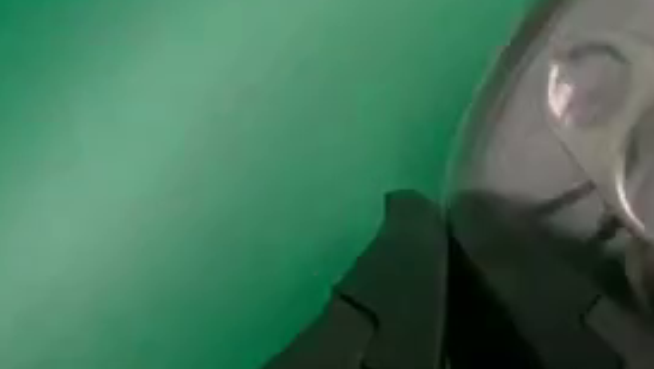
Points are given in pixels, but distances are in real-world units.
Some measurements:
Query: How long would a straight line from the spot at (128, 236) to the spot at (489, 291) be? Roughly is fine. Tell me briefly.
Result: Looks like 2 inches.
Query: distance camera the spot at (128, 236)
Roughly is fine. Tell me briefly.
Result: Roughly 4 inches.
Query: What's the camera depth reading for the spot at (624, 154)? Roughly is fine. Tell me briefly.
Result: Around 4 inches.
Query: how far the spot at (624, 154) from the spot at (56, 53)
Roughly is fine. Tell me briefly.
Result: Approximately 3 inches.
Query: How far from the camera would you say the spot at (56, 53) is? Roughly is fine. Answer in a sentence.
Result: I'd say 4 inches.
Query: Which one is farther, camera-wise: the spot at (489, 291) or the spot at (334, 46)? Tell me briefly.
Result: The spot at (334, 46).
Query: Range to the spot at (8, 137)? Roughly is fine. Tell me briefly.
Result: 4 inches, roughly.
